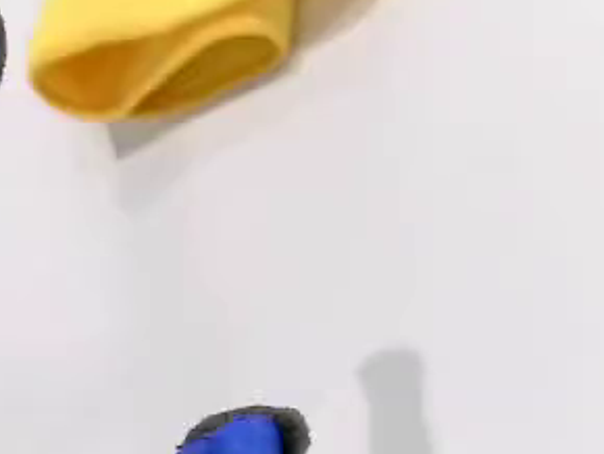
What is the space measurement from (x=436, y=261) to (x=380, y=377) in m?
0.035

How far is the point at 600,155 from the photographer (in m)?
0.222

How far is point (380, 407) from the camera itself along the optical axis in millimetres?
247

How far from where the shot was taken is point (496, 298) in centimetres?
23.0

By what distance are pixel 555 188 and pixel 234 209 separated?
10.9 centimetres

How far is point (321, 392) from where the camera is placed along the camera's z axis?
0.853 feet

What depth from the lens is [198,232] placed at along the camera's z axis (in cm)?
30.7

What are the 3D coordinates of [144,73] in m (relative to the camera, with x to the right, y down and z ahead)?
(-0.046, -0.045, 0.286)

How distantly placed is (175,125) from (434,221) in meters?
0.115

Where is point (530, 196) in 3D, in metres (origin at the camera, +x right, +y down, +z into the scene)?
(0.056, -0.007, 0.232)

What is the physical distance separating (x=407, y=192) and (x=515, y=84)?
4.0 cm

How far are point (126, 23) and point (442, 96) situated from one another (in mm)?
92

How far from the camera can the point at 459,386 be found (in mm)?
232

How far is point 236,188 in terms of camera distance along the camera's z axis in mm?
301

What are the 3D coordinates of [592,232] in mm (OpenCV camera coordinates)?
(68, 1, 218)

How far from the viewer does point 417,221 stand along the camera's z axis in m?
0.252

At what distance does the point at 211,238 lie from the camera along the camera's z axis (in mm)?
303

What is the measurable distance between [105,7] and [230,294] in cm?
9.1
